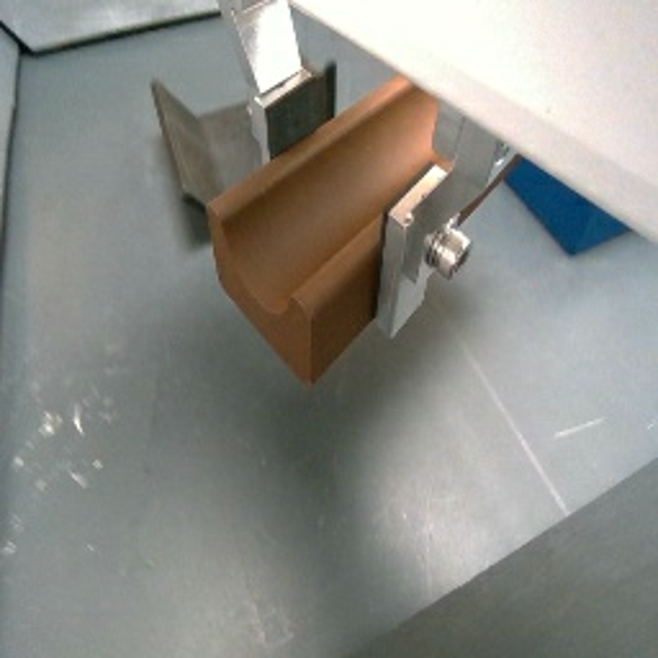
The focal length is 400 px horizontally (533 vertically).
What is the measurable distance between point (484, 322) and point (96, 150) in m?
0.32

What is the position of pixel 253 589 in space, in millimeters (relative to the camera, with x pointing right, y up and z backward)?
(-29, -84, -170)

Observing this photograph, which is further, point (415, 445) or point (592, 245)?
point (592, 245)

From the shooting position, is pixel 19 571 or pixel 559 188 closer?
pixel 19 571

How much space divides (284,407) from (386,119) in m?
0.12

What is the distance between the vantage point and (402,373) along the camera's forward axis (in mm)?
223

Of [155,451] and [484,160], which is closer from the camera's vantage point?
[484,160]

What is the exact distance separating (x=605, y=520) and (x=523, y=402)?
57 mm

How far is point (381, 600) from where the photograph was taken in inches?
6.61

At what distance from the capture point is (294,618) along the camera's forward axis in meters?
0.17

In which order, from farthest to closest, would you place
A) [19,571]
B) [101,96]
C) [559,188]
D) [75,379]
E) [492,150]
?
[101,96] > [559,188] > [75,379] > [19,571] > [492,150]

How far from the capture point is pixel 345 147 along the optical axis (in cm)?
14.5

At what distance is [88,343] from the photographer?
0.776ft

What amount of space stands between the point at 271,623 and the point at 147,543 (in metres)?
0.06

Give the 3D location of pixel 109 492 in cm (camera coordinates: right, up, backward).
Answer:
(-10.3, -5.9, -19.2)

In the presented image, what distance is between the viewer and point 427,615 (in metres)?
0.16

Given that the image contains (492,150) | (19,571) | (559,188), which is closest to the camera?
(492,150)

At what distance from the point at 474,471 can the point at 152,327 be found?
0.622 feet

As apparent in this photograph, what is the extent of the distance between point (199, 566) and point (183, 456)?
0.04 meters

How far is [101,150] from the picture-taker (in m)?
0.33

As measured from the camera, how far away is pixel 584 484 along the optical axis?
0.19 metres

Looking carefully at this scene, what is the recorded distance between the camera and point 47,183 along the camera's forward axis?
1.029 ft

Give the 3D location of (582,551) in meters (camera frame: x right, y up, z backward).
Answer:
(0.103, -0.066, -0.156)
